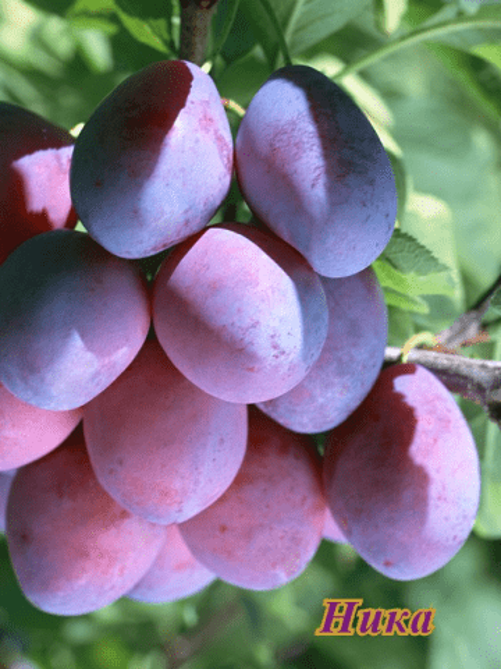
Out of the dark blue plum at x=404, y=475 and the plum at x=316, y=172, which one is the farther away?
the dark blue plum
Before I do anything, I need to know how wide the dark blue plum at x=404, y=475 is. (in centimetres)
3.8 centimetres
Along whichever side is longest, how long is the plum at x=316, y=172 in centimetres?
4.4 centimetres
